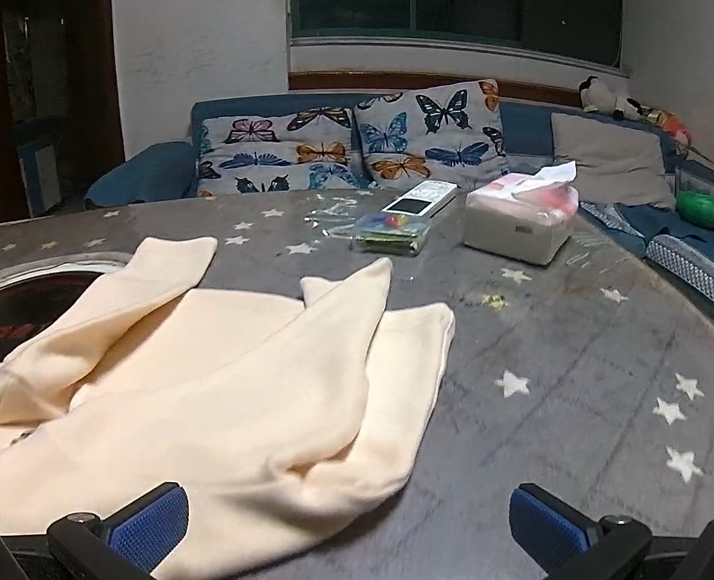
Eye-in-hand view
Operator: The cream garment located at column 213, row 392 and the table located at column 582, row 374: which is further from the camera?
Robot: the table
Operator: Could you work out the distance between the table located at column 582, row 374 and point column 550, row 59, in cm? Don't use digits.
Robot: two hundred eighty-two centimetres
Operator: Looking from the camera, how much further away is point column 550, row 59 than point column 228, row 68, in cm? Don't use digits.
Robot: fifty-one centimetres
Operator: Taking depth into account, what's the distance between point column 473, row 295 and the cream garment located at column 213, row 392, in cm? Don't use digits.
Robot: twenty-two centimetres
